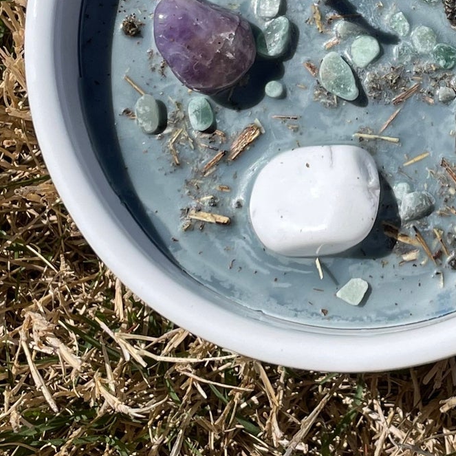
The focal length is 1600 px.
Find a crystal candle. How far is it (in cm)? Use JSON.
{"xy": [362, 49], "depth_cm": 35.6}
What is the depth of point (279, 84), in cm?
35.7
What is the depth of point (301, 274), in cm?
35.6
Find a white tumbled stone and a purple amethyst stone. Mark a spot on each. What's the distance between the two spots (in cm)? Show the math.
White tumbled stone: at (316, 201), depth: about 34.5 cm
Purple amethyst stone: at (201, 42), depth: about 34.8 cm
Difference in the image plane: about 4.2 cm
Depth difference = 34.8 - 34.5 = 0.3 cm
Total distance = sqrt(difference in the image plane^2 + depth difference^2) = sqrt(4.2^2 + 0.3^2) = 4.2 cm
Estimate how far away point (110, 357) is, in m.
0.42
